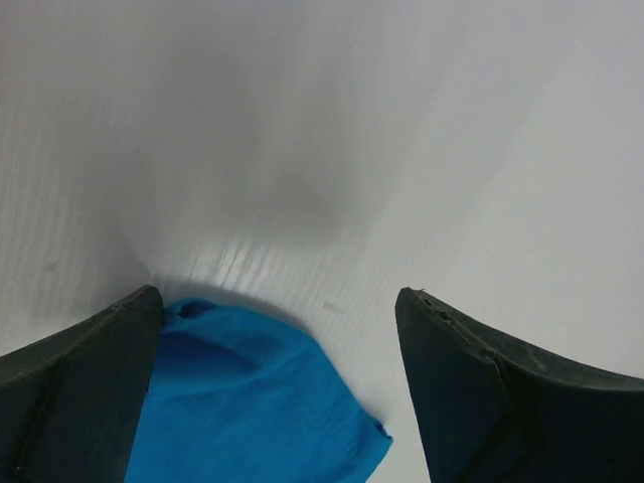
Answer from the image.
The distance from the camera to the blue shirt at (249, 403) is 18.2 cm.
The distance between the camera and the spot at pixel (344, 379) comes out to 20.5 cm.
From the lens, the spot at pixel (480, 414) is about 8.9 cm away.
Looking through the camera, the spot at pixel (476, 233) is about 20.4 cm away.
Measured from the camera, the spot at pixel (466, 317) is 11.5 cm away.
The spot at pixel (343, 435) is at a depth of 21.7 cm.
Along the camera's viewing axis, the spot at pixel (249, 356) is 17.1 cm out.
